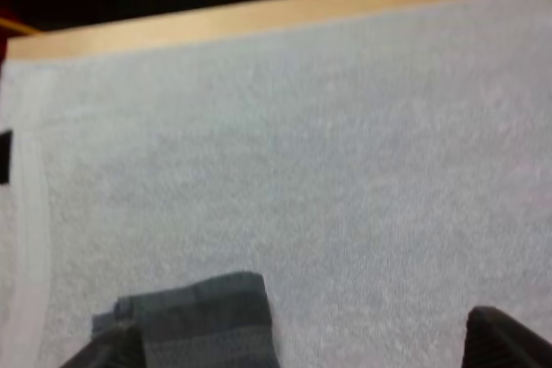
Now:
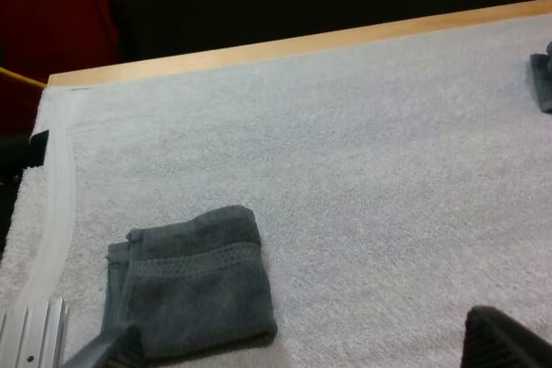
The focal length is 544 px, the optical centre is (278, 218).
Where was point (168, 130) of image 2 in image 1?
[157, 137]
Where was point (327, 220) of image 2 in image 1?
[347, 282]
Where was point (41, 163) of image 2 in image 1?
[7, 180]
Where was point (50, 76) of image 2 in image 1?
[9, 43]
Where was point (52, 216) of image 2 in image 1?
[24, 262]
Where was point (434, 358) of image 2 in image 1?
out of view
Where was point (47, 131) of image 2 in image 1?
[10, 132]
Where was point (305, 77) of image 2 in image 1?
[319, 62]
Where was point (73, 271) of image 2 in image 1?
[54, 345]
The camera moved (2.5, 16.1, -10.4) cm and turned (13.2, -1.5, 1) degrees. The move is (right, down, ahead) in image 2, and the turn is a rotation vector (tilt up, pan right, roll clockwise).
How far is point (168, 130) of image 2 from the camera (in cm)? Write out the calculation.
In image 1: (157, 137)
Lens distortion: small
Corrected for the turn = (157, 137) rotated by (-13.2, 1.5, -1) degrees = (172, 265)
Disparity in y = 265 − 130 = 135 px
Pixels from centre = 265 − 218 = 47 px
Depth = (focal length × move down − pixels from centre × move ahead) ÷ disparity = (544 × 16.1 − 47 × (-10.4)) ÷ 135 = (8758.4 − (-488.8)) ÷ 135 = 9247.2 ÷ 135 = 68.5 cm
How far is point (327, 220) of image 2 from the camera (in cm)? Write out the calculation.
In image 1: (347, 282)
Lens distortion: small
Corrected for the turn = (347, 282) rotated by (-13.2, 1.5, -1) degrees = (368, 414)
Disparity in y = 414 − 220 = 194 px
Pixels from centre = 414 − 218 = 196 px
Depth = (focal length × move down − pixels from centre × move ahead) ÷ disparity = (544 × 16.1 − 196 × (-10.4)) ÷ 194 = (8758.4 − (-2038.4)) ÷ 194 = 10796.8 ÷ 194 = 55.7 cm
